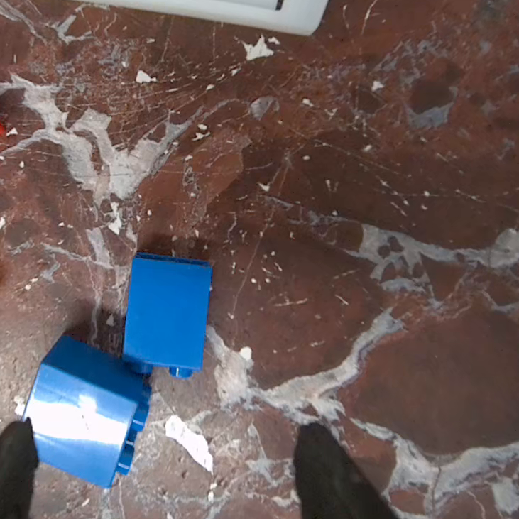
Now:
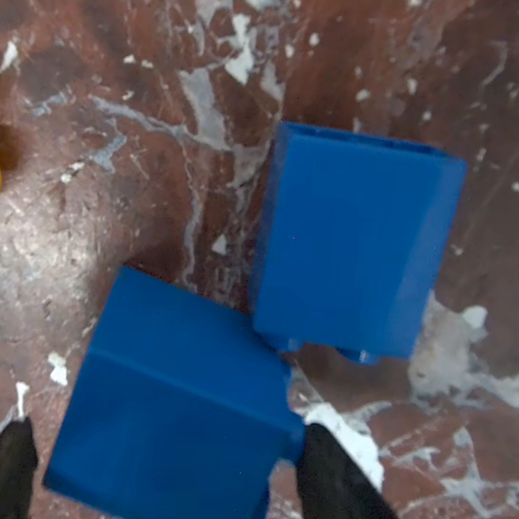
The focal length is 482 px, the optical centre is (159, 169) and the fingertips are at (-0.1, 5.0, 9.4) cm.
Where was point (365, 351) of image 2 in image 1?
[178, 366]
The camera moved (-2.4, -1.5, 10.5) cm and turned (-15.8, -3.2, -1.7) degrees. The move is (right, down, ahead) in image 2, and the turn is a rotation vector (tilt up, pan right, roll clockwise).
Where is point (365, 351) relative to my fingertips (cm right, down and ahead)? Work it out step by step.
Match in image 1: (178, 366)
Lens distortion: small
Corrected for the turn = (178, 366) rotated by (15.8, 3.2, 1.7) degrees = (199, 225)
Parallax in x = 199 - 365 = -166 px
Pixels from centre = 199 - 159 = 40 px
Depth = (focal length * move right - pixels from centre * move ahead) / parallax = (482 * (-2.4) - 40 * 10.5) / (-166) = (-1156.8 - 420) / (-166) = -1576.8 / (-166) = 9.5 cm
Right of the camera ~ 4.1 cm
Down from the camera ~ 3.4 cm
Offset = (right, down, depth) - fingertips = (4.1, 3.4, 9.5) - (-0.1, 5.0, 9.4) = (4.2, -1.6, 0.1) cm
Would the fingertips close on that exact spot? maybe
